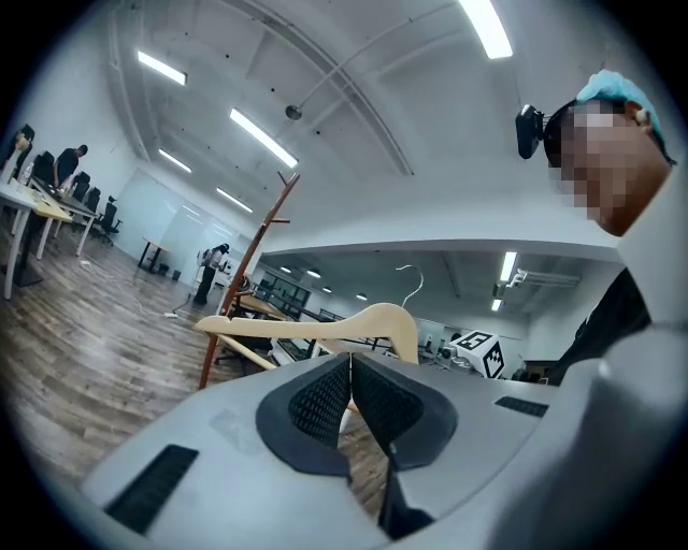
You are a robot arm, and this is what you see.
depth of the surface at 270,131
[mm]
2388
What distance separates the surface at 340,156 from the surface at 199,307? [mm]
4257
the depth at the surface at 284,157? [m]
1.948
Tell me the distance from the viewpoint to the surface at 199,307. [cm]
282.0
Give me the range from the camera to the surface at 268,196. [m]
4.712
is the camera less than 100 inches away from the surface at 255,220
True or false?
False
